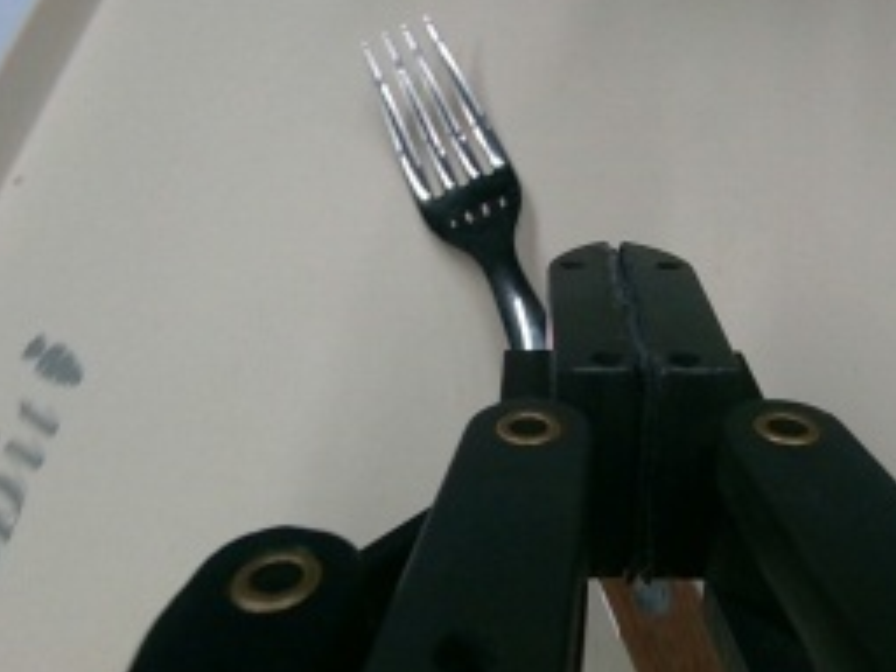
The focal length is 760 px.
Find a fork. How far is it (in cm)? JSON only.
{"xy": [463, 183], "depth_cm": 17.8}
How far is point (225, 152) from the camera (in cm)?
19.8
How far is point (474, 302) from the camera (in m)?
0.17
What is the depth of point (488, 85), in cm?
19.3
